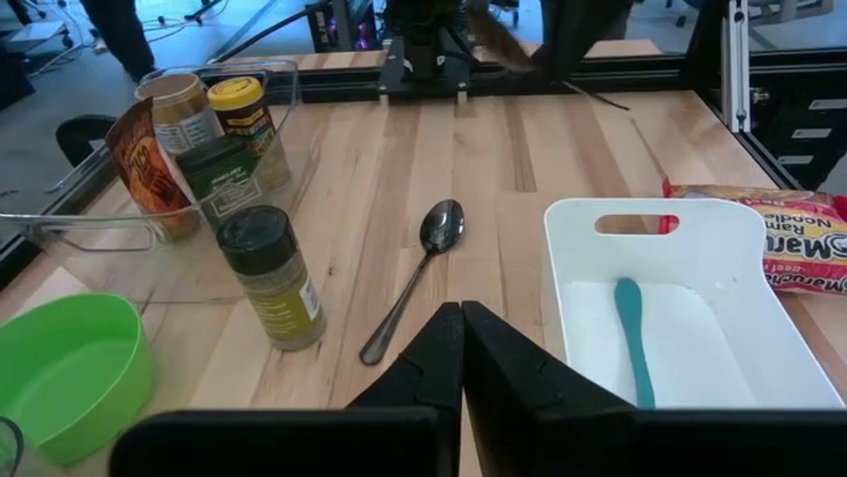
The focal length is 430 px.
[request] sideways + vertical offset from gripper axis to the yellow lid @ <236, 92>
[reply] Go 7.3in left and 2.0in up.
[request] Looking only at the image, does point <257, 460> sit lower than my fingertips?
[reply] Yep.
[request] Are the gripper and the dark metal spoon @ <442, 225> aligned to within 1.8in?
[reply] nope
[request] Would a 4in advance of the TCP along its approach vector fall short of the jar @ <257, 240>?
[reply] yep
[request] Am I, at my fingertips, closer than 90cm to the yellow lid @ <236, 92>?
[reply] yep
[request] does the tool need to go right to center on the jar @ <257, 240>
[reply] nope
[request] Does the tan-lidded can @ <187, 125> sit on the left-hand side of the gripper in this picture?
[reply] yep
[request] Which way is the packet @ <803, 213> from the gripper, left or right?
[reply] The answer is right.
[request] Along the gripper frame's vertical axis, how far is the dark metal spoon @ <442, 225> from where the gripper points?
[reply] It's 2.4in down in the gripper's frame.
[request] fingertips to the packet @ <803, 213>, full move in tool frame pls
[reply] It's 10.7in right, 1.3in down and 8.3in forward.
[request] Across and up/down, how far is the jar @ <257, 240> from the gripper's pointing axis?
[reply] It's 4.4in left and 1.2in down.
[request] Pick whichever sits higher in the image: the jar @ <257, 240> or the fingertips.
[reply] The jar @ <257, 240> is higher in the image.
